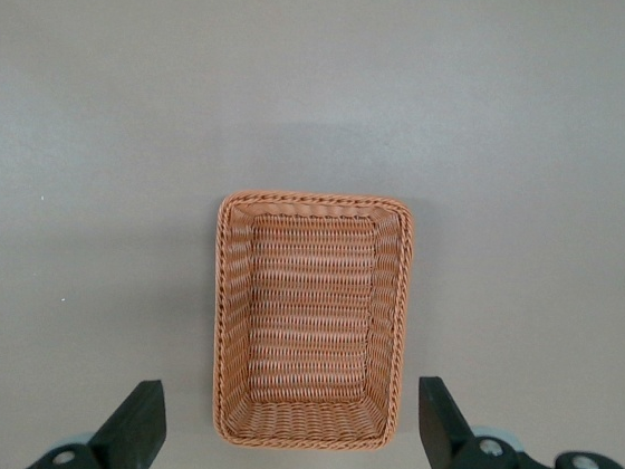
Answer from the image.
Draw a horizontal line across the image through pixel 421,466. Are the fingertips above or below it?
In the image, the fingertips are above pixel 421,466.
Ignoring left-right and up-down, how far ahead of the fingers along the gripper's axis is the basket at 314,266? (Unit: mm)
Around 426 millimeters forward.
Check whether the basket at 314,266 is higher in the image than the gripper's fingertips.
Yep.
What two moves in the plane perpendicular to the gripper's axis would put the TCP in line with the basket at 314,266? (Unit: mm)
The gripper should go 6 millimeters right and 41 millimeters down.
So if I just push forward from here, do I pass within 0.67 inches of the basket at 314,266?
nope
